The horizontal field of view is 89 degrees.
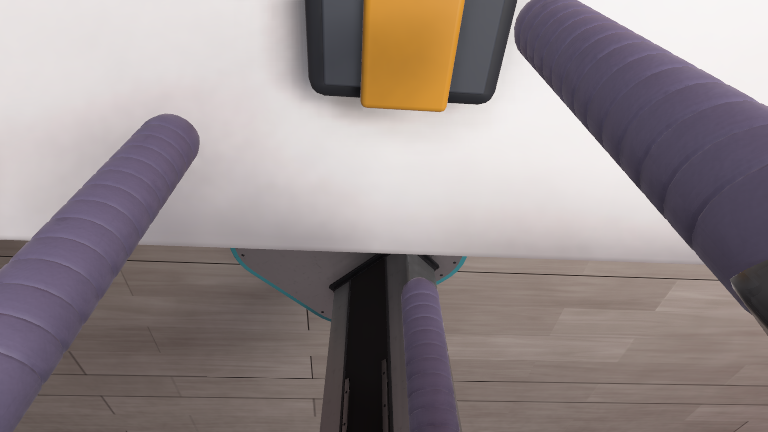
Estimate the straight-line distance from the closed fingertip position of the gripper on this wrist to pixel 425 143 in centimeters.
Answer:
10.3

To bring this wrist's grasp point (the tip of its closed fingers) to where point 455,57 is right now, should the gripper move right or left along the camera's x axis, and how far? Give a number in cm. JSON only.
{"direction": "right", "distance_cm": 3.4}

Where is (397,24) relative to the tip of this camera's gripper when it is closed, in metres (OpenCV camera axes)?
(0.008, -0.059, 0.016)

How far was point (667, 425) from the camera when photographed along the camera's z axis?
7.059 ft

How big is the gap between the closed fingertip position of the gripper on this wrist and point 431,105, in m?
0.06

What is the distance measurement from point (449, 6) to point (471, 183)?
0.402 ft

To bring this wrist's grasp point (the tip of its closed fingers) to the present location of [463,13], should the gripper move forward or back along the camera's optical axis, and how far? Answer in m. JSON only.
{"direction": "forward", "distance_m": 0.019}

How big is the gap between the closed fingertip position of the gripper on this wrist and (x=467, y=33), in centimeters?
7.4

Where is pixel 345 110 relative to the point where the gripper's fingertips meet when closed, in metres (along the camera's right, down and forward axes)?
(-0.019, -0.042, 0.082)

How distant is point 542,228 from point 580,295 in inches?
54.51

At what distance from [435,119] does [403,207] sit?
0.214ft

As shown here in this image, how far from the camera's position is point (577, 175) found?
0.826 feet

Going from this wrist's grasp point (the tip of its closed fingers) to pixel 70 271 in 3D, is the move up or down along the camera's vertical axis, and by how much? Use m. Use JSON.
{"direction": "down", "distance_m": 0.028}

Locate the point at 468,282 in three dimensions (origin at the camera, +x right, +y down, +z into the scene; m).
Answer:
(0.308, 0.243, 1.418)

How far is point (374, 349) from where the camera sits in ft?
2.54

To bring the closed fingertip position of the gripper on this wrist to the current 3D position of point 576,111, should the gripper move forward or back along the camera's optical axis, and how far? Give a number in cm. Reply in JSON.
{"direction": "back", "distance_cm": 6.7}

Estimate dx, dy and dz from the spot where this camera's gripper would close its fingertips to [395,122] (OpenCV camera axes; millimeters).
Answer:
(10, -37, 87)

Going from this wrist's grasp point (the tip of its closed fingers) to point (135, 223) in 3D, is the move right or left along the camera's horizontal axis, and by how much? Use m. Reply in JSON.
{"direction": "left", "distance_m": 0.056}

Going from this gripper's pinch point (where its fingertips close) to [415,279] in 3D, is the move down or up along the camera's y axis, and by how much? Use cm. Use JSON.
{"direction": "down", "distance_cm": 4.6}

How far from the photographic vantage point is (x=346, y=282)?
1.00 m
